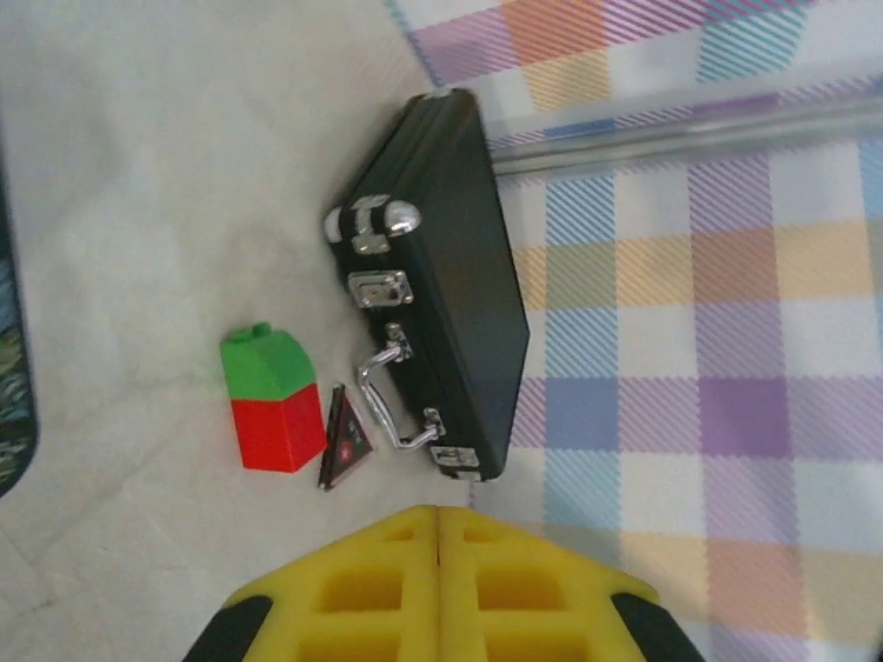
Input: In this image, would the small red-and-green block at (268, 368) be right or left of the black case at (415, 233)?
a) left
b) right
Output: a
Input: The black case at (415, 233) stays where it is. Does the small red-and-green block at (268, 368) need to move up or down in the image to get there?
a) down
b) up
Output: b
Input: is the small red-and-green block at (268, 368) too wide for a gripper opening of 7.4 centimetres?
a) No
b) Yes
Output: a
